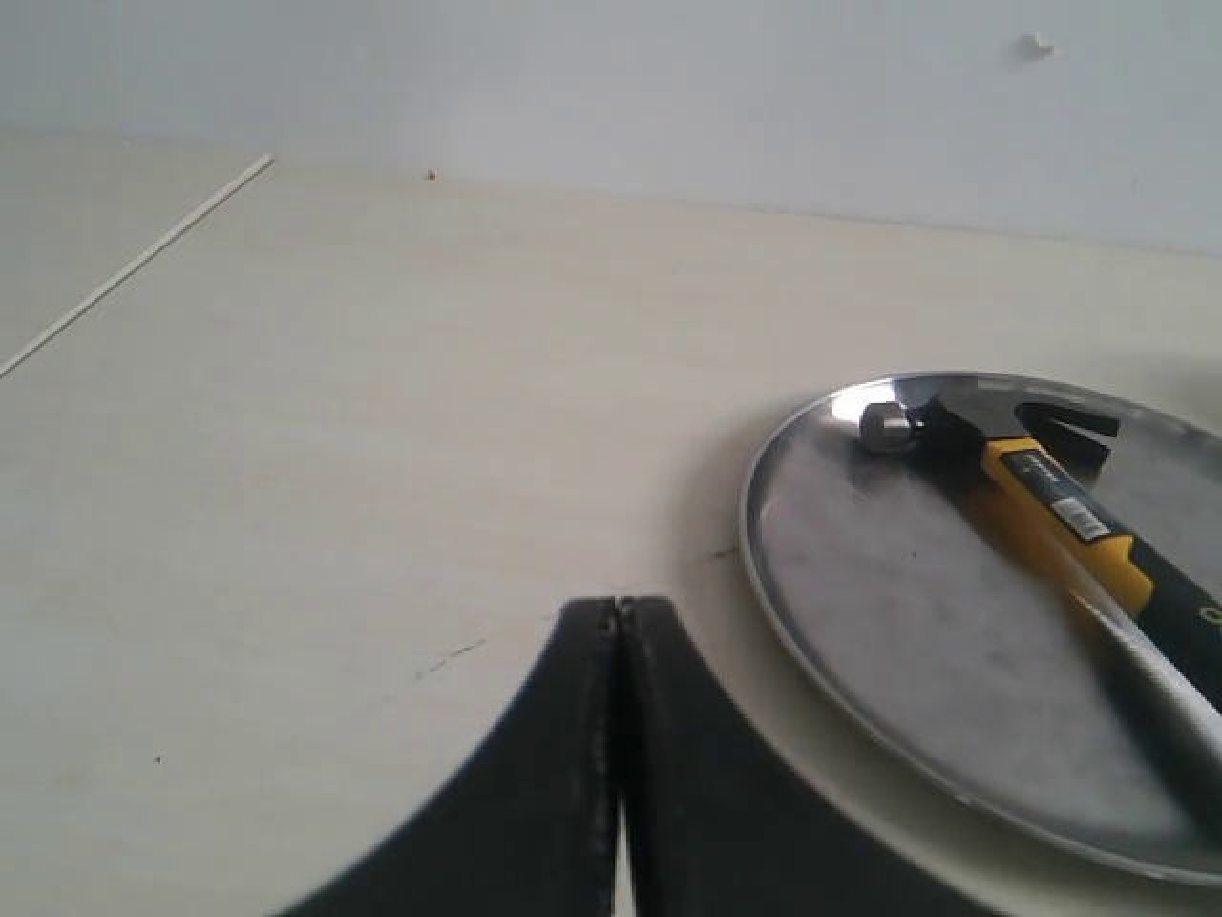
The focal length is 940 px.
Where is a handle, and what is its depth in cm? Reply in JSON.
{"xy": [1169, 606], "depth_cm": 33.0}
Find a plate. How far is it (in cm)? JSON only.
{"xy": [944, 648], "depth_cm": 34.6}
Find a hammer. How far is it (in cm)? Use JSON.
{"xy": [974, 428], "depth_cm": 42.3}
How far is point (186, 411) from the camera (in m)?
0.442
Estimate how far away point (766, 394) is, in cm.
48.0
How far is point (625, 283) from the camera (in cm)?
57.4
